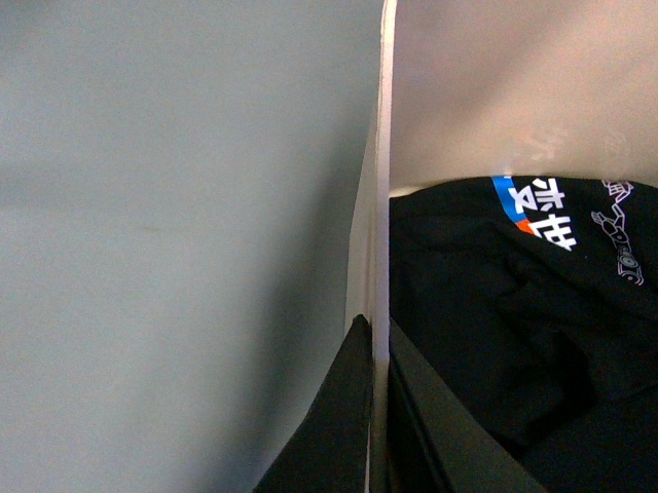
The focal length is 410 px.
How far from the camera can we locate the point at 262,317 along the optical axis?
11.48 inches

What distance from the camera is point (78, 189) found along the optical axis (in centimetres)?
32.6

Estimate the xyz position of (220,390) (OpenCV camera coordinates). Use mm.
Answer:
(-73, 94, 277)

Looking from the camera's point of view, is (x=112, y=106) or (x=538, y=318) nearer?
(x=538, y=318)

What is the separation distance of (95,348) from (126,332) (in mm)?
24

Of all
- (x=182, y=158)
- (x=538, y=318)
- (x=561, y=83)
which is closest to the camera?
(x=561, y=83)

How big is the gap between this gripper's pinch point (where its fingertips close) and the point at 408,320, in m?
0.175

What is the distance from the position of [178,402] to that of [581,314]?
27.3 cm

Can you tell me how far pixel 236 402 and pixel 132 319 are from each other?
9.5 centimetres

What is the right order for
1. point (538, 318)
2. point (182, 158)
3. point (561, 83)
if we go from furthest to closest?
point (182, 158) → point (538, 318) → point (561, 83)

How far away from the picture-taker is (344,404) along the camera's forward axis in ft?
0.225

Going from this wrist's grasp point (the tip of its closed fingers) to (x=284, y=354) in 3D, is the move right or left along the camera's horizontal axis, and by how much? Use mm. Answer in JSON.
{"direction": "left", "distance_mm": 41}

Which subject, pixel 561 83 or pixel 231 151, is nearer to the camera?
pixel 561 83

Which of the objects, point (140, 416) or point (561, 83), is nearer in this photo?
point (561, 83)

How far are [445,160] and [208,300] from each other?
0.191m

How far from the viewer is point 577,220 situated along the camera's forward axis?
0.942 ft

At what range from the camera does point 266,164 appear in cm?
32.9

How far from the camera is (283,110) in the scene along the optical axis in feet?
1.131

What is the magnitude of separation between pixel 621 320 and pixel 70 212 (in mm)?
404

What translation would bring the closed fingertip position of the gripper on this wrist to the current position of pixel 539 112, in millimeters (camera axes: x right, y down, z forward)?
(104, -94, 119)

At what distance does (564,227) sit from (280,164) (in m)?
0.216

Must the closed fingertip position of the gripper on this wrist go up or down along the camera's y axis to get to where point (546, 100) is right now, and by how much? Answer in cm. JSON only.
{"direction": "up", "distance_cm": 9.7}

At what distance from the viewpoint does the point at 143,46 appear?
368 millimetres

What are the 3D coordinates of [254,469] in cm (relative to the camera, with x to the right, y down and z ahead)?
(-4.7, 13.9, 26.1)

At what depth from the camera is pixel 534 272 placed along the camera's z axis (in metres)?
0.276

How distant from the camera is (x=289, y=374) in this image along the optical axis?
0.280m

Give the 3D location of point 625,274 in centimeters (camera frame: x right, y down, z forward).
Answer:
(20.3, 1.5, 27.7)
